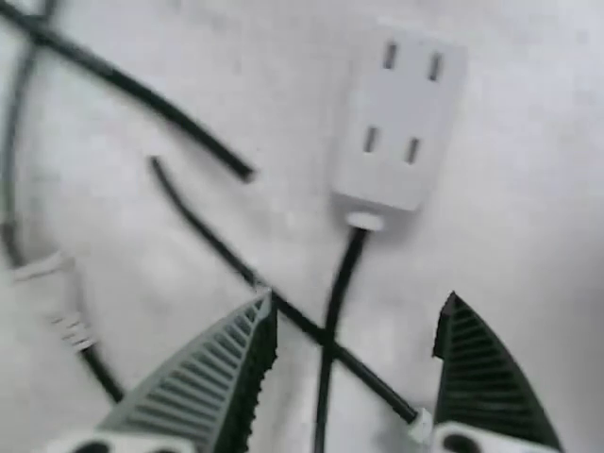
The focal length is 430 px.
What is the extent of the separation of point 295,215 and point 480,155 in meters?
0.06

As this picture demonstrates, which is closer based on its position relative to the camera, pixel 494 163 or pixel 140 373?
pixel 494 163

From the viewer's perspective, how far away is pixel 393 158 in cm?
13.4

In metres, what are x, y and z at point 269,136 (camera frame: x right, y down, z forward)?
(-0.011, -0.030, 0.140)

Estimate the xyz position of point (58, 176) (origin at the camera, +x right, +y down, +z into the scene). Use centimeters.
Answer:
(-8.5, -1.8, 14.9)

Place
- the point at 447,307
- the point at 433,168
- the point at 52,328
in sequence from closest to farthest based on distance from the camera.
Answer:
the point at 447,307 → the point at 433,168 → the point at 52,328

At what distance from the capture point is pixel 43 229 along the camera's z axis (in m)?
0.16

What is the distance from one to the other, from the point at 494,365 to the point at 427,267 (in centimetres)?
5.8

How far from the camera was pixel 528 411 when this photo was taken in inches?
3.21

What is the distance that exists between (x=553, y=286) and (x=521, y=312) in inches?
0.55

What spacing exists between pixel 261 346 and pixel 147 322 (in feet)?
0.24

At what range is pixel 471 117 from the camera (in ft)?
0.44

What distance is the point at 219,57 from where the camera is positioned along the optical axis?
134mm

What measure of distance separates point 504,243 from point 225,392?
0.10 m

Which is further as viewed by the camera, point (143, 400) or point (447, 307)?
point (447, 307)

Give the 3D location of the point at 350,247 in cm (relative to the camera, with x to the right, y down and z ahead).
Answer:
(1.7, 0.7, 14.8)

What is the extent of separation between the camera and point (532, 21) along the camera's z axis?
12.5 centimetres

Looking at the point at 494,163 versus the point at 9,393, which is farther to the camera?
the point at 9,393

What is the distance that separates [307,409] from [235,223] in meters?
0.08

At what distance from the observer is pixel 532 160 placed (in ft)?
0.45

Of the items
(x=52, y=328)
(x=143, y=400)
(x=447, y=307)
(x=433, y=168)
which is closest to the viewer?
(x=143, y=400)

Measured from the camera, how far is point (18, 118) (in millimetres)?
145

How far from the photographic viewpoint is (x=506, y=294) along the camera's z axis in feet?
0.49
